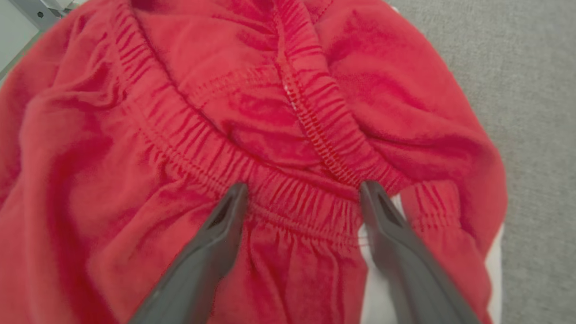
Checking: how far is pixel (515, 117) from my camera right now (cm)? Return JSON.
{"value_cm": 9.9}

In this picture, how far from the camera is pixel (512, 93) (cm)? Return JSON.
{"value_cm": 10.3}

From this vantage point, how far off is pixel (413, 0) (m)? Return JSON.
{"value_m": 0.130}

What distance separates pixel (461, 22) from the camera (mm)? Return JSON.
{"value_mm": 119}

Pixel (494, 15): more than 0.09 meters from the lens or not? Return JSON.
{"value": true}

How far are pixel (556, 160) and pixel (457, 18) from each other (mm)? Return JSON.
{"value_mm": 72}

